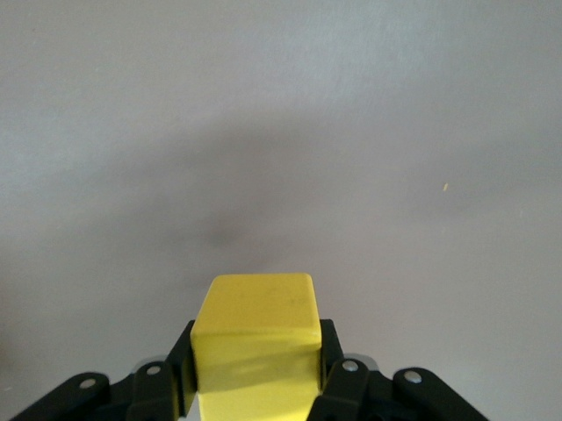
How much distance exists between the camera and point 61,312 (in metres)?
0.383

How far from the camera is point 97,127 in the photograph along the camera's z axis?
0.314 m

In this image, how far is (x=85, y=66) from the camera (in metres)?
0.298

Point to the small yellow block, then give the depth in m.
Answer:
(254, 338), 0.128 m

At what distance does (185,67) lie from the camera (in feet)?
0.969

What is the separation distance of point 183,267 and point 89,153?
0.145 metres

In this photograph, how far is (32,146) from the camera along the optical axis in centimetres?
32.2

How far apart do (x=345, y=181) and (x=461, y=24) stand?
160 mm

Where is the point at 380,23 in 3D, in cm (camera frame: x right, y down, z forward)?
(8.1, -15.7, 27.9)

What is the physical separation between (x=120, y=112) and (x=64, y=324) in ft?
0.844

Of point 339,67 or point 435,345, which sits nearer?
point 339,67

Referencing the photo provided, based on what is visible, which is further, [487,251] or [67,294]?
[67,294]

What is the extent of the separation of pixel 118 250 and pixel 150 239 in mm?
39

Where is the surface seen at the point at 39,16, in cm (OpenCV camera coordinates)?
(-20.6, -16.6, 28.6)

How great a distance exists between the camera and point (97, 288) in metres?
0.371

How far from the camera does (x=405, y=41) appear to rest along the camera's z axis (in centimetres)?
28.3

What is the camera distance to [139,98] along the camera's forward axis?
305 mm

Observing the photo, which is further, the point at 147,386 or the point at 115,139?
the point at 115,139
